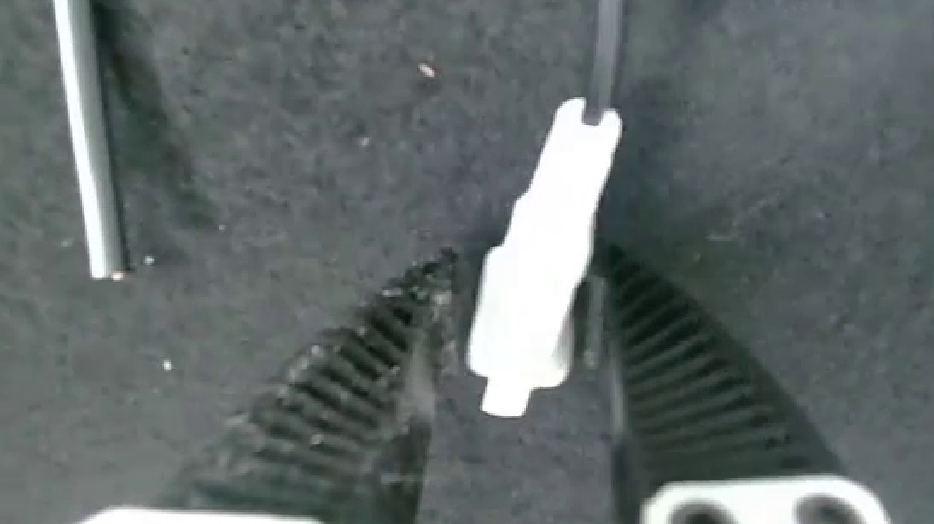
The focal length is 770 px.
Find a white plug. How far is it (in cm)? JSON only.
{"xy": [521, 331], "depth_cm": 11.7}
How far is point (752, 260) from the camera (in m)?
0.126
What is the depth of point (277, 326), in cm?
13.1
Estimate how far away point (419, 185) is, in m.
0.120
